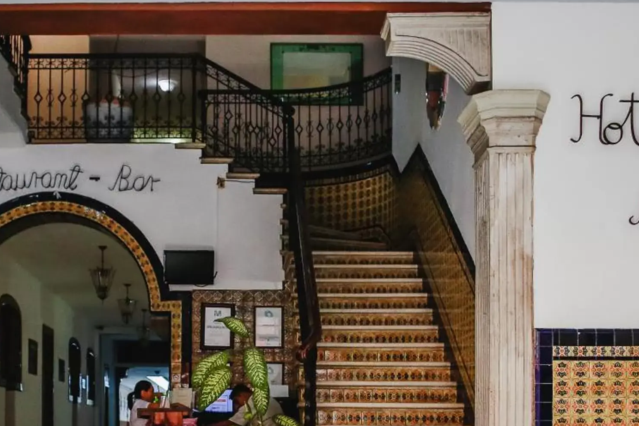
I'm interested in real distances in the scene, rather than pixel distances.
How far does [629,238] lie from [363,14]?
2235 mm

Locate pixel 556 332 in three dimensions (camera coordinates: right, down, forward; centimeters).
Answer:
(147, 75, 694)

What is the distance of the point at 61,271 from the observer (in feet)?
57.6

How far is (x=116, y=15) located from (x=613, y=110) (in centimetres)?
329

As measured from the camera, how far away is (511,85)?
23.6 feet

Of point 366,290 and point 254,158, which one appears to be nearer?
point 366,290

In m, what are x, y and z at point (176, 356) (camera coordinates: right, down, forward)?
(-1.54, 1.54, 11.73)

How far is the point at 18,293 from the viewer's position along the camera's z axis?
16.6 meters

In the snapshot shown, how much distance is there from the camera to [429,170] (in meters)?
11.4

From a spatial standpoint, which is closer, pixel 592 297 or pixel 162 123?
pixel 592 297

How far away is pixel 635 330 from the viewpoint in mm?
6973

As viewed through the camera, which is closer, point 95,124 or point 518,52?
point 518,52

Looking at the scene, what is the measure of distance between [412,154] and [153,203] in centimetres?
294

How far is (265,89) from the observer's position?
15.6m

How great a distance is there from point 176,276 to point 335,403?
135 inches

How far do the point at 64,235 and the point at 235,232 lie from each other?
3.50m

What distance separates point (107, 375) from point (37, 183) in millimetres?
19064

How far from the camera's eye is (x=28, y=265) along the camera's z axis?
1683 centimetres

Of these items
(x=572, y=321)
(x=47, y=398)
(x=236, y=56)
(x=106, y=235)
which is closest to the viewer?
(x=572, y=321)

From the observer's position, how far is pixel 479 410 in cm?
715

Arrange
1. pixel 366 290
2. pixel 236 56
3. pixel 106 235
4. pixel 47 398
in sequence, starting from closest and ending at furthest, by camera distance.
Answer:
pixel 366 290 < pixel 106 235 < pixel 236 56 < pixel 47 398

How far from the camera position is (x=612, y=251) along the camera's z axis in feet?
23.2

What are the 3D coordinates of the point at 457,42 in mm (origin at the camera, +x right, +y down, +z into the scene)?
(884, -1097, 7279)
